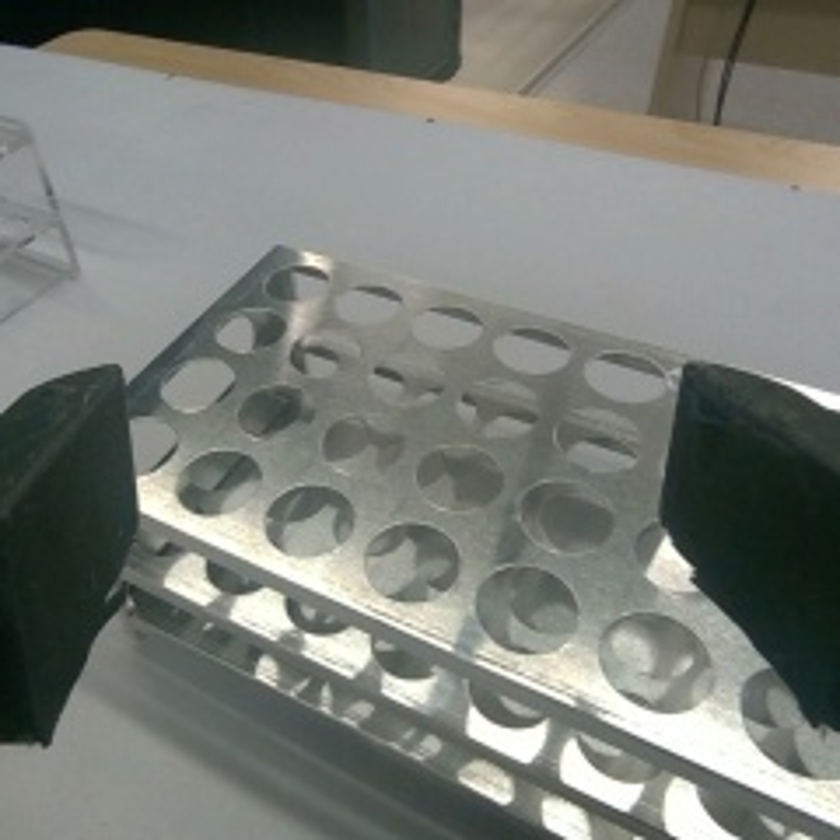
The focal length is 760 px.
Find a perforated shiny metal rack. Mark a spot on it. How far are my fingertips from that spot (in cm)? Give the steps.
Where the fingertips would meet: at (406, 464), depth: about 11.2 cm
Perforated shiny metal rack: at (400, 435), depth: about 17.2 cm
Forward = object depth - fingertip depth = 17.2 - 11.2 = 6.0 cm
Right of the fingertips: about 0.4 cm
Down from the fingertips: about -0.3 cm
Distance = sqrt(forward^2 + right^2 + down^2) = sqrt(6.0^2 + 0.4^2 + (-0.3)^2) = 6.0 cm
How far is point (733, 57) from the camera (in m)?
1.338
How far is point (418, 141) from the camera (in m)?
0.439
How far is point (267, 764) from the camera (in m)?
0.195
